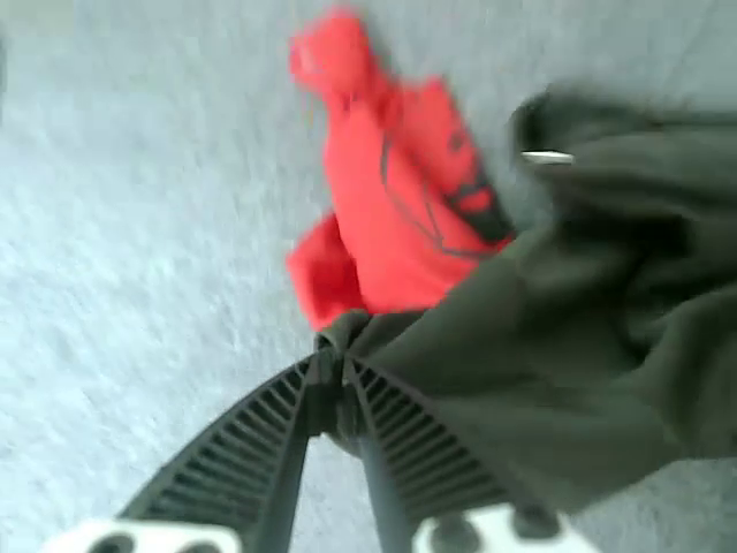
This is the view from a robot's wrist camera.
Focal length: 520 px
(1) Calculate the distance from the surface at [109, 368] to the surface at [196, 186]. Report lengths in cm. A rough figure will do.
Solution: 14 cm
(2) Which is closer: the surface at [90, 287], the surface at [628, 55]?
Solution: the surface at [628, 55]
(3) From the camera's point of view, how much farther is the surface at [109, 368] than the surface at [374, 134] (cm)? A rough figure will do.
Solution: 8 cm
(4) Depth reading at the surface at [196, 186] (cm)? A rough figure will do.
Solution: 37 cm
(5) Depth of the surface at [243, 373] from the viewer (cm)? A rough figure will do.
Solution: 34 cm
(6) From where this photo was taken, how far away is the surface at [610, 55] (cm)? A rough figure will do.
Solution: 31 cm
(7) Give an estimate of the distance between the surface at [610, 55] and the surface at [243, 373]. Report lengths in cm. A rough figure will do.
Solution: 30 cm
